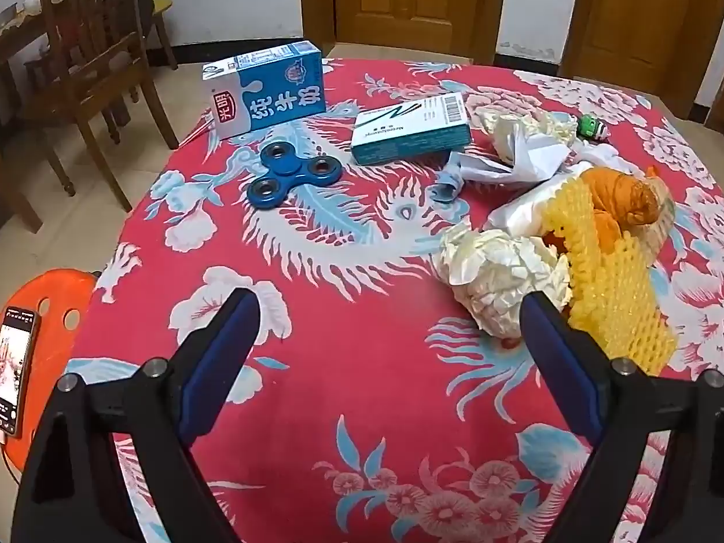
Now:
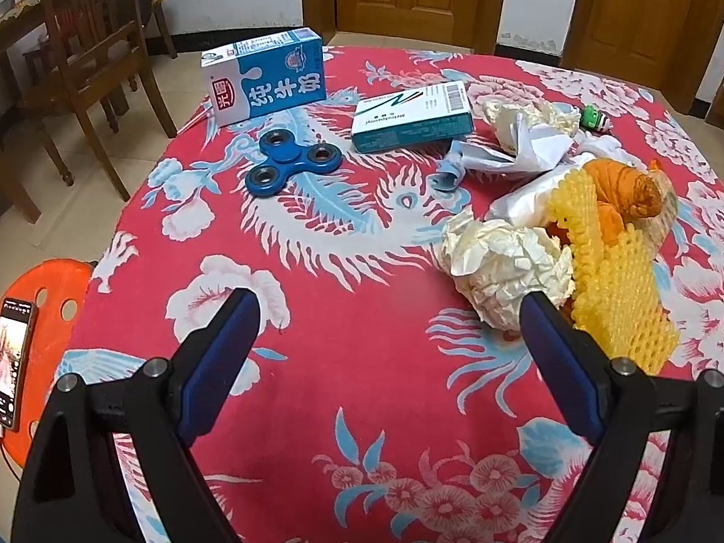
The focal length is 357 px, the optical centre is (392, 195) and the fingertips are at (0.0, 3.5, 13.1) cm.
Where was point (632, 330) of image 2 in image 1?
[629, 336]
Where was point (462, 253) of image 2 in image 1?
[460, 263]
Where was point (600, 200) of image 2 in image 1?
[597, 208]
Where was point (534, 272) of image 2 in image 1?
[530, 280]
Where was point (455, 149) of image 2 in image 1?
[454, 160]
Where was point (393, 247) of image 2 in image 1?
[392, 258]
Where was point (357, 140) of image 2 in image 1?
[356, 153]
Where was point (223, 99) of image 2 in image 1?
[224, 112]
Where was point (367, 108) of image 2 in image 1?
[367, 120]
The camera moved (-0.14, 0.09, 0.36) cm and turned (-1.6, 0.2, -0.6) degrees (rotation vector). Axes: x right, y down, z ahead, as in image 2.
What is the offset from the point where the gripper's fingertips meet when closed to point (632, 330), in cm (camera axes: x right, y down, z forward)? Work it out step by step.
In image 1: (629, 336)
Lens distortion: too large to triangulate
Depth ~ 13.6 cm
Right of the camera ~ 11.7 cm
Down from the camera ~ 6.6 cm
Offset = (right, down, depth) - fingertips = (11.7, 6.6, 13.6) - (0.0, 3.5, 13.1) = (11.7, 3.1, 0.5) cm
Would closing now pinch that exact spot? no
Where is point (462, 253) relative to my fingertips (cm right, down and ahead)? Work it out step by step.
In image 1: (460, 263)
Lens distortion: small
Corrected for the turn = (460, 263) rotated by (1.6, -0.2, 0.6) degrees = (458, 253)
Disparity in x = 458 - 462 = -4 px, too small to triangulate
Depth ~ 16.0 cm
Right of the camera = (x - centre x) * depth / focal length = (462 - 392) * 16.0 / 357 = 3.1 cm
Down from the camera = (y - centre y) * depth / focal length = (253 - 195) * 16.0 / 357 = 2.6 cm
Offset = (right, down, depth) - fingertips = (3.1, 2.6, 16.0) - (0.0, 3.5, 13.1) = (3.1, -0.9, 2.9) cm
Would closing now pinch that exact spot? no
